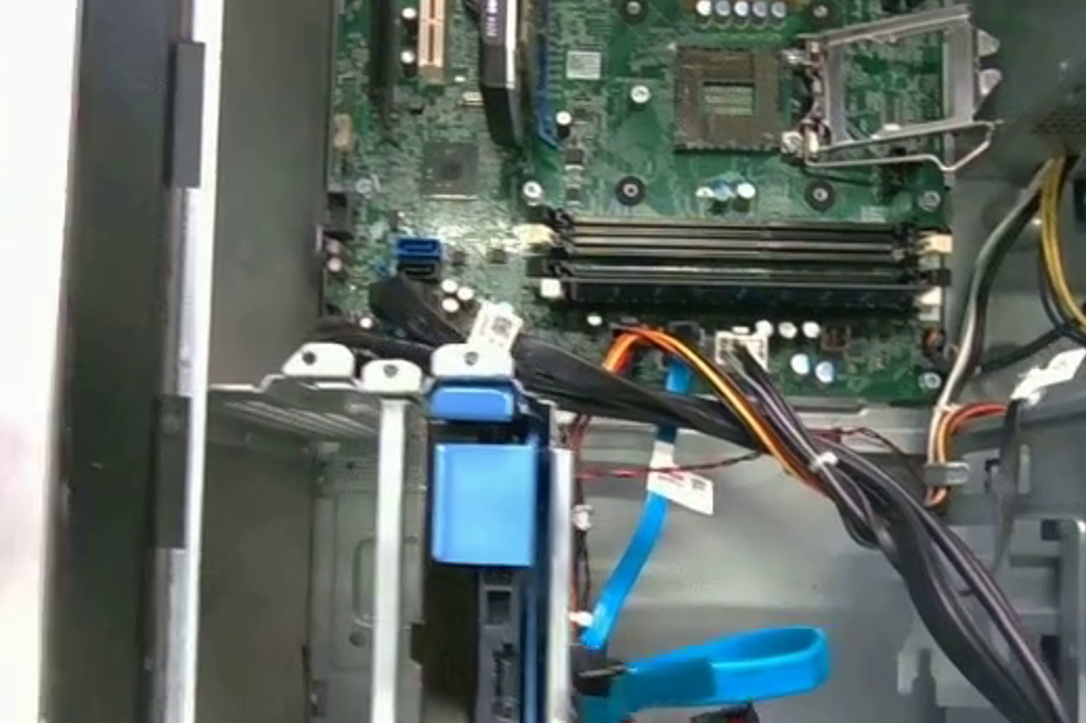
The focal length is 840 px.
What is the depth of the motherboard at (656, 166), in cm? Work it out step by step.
Actual size ≈ 24.2 cm
Endpoints: (331, 148), (944, 182)
Size in pixels = sqrt((944 - 331)^2 + (182 - 148)^2) = 614 px
Depth = focal length * actual size / size in pixels = 840 * 24.2 / 614 = 33.1 cm
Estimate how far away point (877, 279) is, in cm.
31.7
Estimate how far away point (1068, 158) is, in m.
0.31
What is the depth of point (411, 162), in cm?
32.8
